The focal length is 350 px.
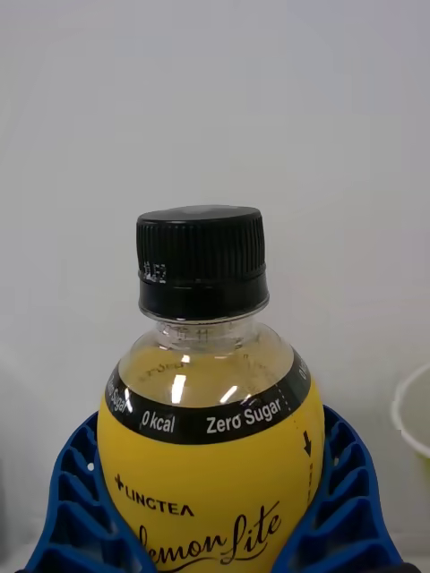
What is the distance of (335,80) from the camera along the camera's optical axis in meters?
0.336

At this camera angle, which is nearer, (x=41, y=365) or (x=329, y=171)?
(x=329, y=171)

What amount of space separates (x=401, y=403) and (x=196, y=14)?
0.426m

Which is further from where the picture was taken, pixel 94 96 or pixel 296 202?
pixel 94 96

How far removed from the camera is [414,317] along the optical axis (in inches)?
13.95

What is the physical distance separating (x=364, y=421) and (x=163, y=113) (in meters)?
0.424

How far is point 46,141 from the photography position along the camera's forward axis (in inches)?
18.66

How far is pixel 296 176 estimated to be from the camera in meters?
0.368

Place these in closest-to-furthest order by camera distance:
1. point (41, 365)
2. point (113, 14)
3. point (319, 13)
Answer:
point (319, 13), point (113, 14), point (41, 365)

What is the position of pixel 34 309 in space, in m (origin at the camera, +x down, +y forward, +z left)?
(0.037, 0.583, 0.299)

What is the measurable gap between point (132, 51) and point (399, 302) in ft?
1.325

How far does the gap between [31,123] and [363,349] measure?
1.682 feet

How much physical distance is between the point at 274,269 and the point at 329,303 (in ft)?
0.232

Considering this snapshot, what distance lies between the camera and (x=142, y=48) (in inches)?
15.48

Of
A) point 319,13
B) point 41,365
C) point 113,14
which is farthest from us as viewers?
point 41,365

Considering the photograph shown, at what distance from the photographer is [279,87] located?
0.358 meters

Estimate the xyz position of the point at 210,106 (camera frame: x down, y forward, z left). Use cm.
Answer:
(-20.0, 38.5, 0.4)

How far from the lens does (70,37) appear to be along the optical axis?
0.420m

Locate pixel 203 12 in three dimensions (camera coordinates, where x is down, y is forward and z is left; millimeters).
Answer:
(-287, 362, 10)

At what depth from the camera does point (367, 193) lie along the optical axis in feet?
1.129

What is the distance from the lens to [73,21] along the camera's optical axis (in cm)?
41.3

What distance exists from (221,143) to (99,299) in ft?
0.925

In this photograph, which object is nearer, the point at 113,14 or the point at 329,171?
the point at 329,171
